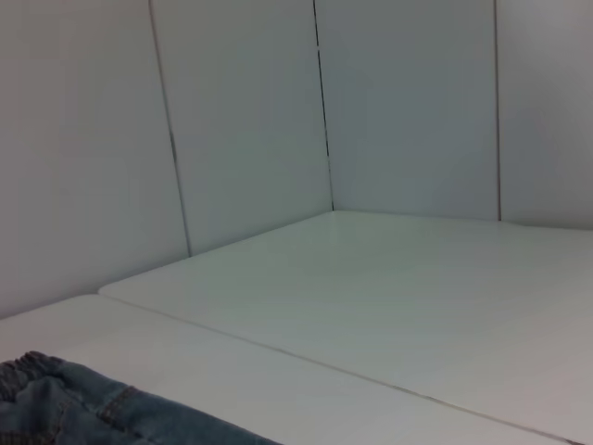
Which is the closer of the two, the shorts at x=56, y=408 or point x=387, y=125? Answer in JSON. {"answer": "shorts at x=56, y=408"}
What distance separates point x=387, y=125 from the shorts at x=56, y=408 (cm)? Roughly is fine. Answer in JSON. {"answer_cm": 75}
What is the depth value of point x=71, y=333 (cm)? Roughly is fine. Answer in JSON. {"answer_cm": 68}
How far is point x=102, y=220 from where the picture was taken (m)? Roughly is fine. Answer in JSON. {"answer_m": 0.84}
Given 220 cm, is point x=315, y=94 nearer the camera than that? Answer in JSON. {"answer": true}
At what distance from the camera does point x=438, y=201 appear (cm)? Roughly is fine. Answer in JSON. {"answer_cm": 101}
